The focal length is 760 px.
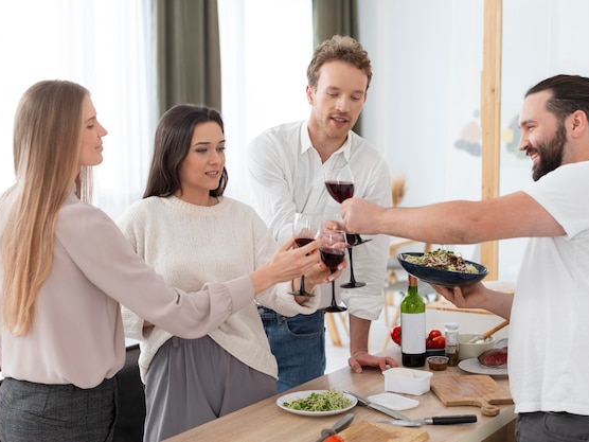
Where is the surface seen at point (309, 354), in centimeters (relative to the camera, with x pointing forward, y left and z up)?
(281, -6, -49)

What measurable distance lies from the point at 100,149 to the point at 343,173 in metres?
0.67

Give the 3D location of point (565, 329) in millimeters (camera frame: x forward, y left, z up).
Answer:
(1716, -609, -243)

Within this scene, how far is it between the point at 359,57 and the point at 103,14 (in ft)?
10.3

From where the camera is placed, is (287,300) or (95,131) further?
(287,300)

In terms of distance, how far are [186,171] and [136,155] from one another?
3.32m

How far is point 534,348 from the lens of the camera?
5.80 ft

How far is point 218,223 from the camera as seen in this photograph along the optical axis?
7.76 feet

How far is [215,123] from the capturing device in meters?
2.41

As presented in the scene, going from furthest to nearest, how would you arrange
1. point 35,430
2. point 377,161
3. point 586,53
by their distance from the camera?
point 586,53, point 377,161, point 35,430

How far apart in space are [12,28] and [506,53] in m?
3.06

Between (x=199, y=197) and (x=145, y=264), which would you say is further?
(x=199, y=197)

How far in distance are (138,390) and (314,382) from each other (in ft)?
1.96

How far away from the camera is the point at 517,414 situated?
2.02 m

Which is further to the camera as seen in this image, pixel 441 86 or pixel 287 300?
pixel 441 86

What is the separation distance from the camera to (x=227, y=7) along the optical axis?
6182mm

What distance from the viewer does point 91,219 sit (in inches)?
72.3

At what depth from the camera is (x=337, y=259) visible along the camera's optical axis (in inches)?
78.6

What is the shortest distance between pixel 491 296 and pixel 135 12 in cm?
404

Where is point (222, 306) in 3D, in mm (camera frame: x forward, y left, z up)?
(2040, 192, -230)

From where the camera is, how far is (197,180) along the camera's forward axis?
234 centimetres

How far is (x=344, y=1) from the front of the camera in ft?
24.5

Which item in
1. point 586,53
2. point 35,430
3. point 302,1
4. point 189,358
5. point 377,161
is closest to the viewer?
point 35,430
